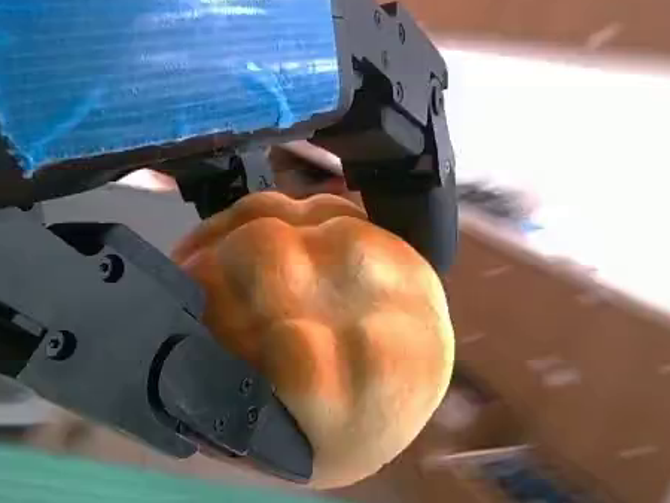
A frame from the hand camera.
distance from point (425, 17) to point (587, 182) (cm):
122
point (637, 9) to point (475, 253) straight line (cm):
98
point (573, 468) camera distance (cm):
166
point (637, 9) z-depth (cm):
188
